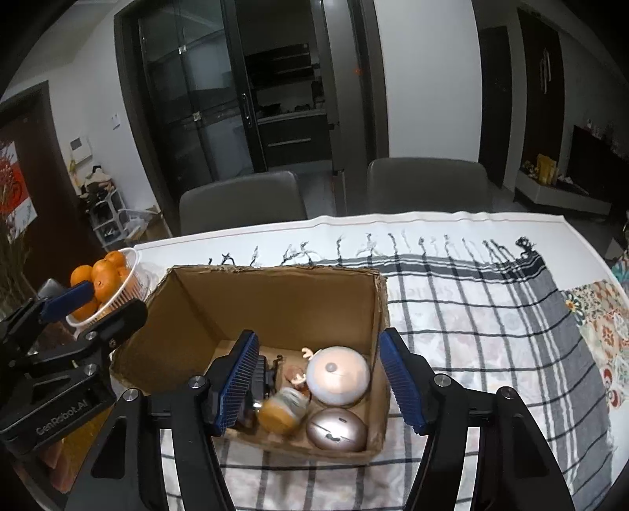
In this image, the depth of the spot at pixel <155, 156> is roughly 1.244m.
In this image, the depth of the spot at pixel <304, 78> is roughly 2.514m.
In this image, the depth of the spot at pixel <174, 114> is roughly 1.099m.
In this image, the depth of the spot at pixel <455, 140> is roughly 1.071m.
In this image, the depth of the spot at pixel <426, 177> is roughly 0.549m.
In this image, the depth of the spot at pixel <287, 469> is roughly 0.197m.
